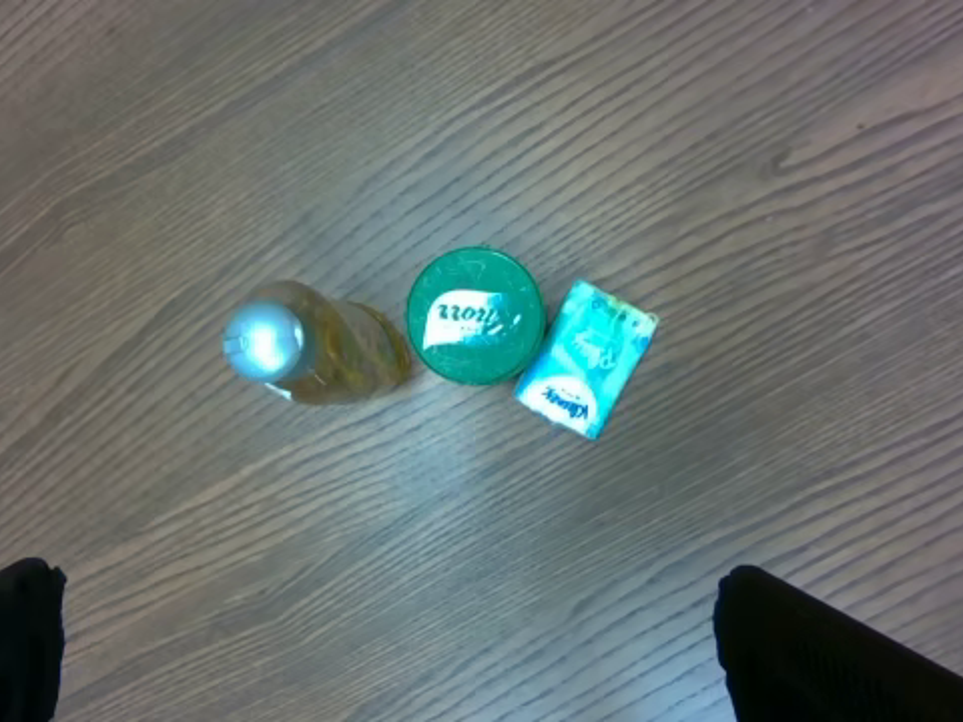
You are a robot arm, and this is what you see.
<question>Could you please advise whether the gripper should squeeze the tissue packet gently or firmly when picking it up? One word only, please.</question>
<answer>Gently</answer>
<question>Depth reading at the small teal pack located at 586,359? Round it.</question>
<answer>0.35 meters.</answer>
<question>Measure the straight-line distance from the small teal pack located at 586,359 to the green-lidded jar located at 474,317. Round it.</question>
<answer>0.08 meters.</answer>
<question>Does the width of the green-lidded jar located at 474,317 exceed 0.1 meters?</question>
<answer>No.</answer>
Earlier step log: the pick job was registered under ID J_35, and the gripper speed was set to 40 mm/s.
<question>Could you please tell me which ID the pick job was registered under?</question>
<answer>The pick job was registered under ID J_35.</answer>
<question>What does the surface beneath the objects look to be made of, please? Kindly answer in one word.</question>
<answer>Wood</answer>
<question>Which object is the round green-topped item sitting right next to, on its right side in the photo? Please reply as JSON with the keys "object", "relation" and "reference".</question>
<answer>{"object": "round green-topped item", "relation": "next to", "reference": "tissue packet"}</answer>
